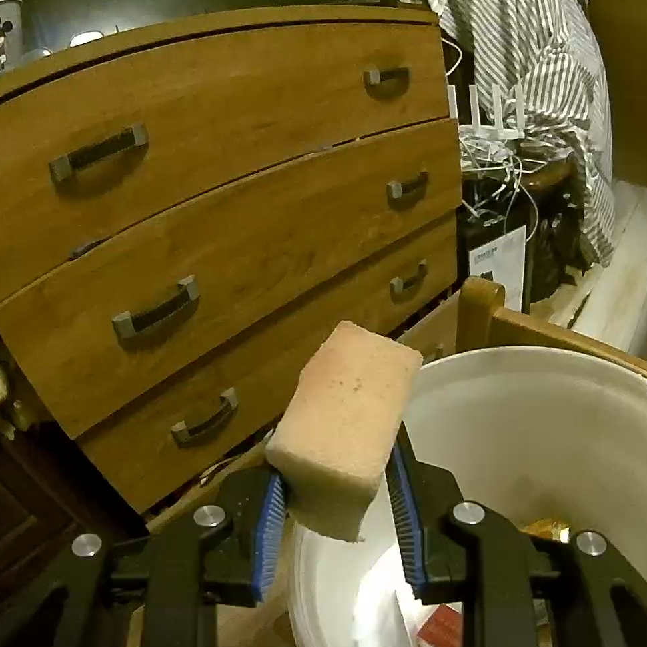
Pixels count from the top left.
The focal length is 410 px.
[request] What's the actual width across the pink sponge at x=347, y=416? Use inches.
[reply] Approximately 1.1 in.
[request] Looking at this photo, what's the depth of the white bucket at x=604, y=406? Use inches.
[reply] Approximately 9.0 in.
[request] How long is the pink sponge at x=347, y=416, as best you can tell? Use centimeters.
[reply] Approximately 6.1 cm.
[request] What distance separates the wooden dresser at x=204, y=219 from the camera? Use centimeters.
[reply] Approximately 43.3 cm.
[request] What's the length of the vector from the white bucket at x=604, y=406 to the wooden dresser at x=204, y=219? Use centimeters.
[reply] Approximately 42.8 cm.
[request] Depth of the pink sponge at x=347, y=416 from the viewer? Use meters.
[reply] Approximately 0.099 m.
